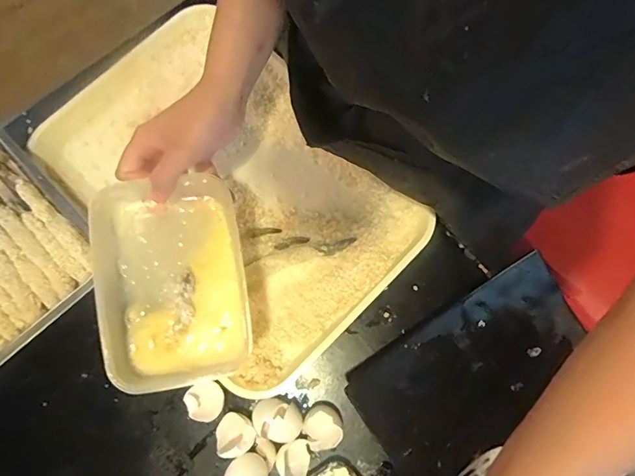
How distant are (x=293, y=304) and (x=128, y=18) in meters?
1.70

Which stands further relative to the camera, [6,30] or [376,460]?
[6,30]

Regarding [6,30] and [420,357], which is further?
[6,30]

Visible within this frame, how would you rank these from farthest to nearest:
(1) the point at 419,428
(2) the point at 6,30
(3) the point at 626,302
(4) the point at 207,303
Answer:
(2) the point at 6,30 → (1) the point at 419,428 → (4) the point at 207,303 → (3) the point at 626,302

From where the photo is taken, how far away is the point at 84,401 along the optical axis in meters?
0.46

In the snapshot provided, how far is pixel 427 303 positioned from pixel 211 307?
0.799ft

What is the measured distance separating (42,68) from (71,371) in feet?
5.00

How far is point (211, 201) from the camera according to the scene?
1.323 ft

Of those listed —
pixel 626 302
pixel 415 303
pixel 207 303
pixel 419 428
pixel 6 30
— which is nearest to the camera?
pixel 626 302

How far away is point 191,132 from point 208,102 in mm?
28

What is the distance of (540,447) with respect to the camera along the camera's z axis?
28.6 centimetres

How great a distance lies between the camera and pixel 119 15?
1660mm

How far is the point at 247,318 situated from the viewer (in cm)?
38.6

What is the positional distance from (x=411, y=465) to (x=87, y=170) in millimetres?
480

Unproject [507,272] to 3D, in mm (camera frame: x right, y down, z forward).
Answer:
(201, 37, 452)

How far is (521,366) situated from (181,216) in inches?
15.25

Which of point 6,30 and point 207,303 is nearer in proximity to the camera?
point 207,303

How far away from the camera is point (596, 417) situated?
0.894 ft

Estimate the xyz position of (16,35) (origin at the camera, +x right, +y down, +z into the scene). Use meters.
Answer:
(-1.034, -0.697, 1.463)

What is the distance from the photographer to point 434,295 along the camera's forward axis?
486mm

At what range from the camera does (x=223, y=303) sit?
1.266ft

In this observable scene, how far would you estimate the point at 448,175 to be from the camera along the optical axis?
368mm

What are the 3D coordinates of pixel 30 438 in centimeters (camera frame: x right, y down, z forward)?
(-29.7, 20.7, 44.0)
